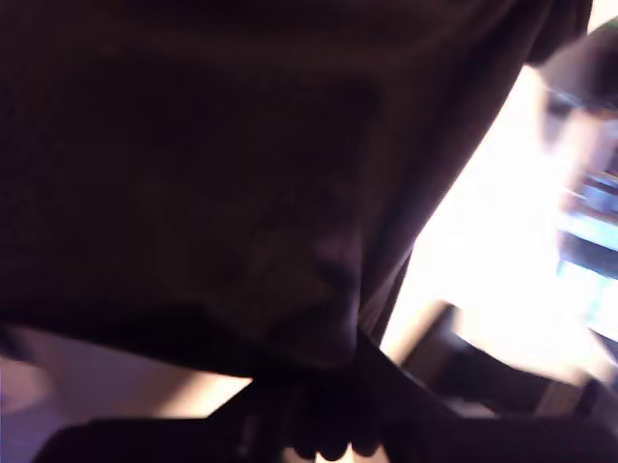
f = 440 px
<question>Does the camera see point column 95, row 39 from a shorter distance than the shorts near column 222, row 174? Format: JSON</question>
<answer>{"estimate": true}</answer>
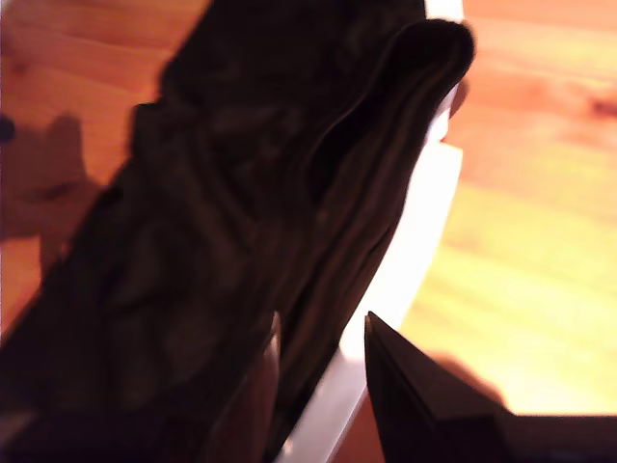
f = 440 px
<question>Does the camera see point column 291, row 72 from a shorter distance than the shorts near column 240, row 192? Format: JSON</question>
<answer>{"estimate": false}</answer>
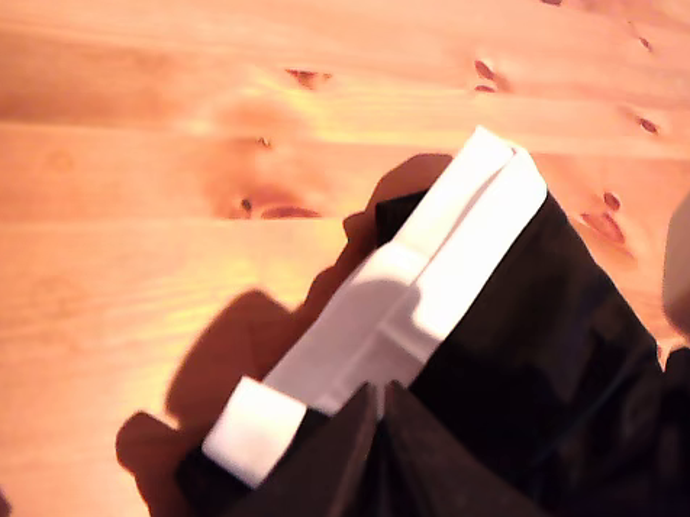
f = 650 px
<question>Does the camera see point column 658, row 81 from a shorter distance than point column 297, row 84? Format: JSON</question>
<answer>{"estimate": false}</answer>
